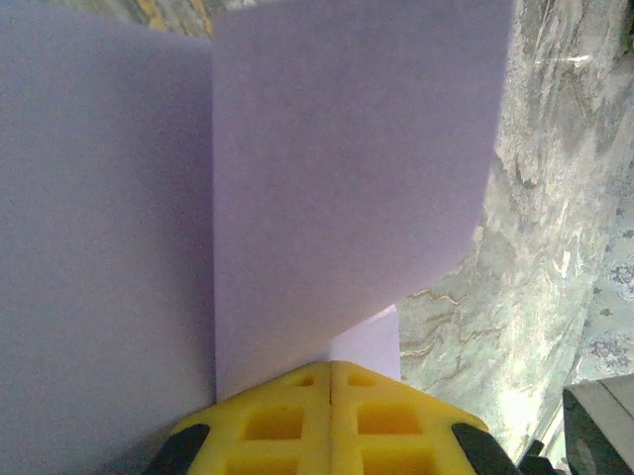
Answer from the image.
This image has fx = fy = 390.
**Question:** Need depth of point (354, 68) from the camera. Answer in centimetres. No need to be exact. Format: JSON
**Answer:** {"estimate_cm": 6}

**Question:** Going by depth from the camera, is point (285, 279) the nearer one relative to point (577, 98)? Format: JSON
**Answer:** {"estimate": true}

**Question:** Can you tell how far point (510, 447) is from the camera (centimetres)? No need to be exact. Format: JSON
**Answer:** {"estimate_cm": 32}

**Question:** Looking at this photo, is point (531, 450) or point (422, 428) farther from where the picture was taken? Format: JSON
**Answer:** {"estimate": "point (531, 450)"}

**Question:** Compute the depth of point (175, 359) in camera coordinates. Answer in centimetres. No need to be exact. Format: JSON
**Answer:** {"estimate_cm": 6}

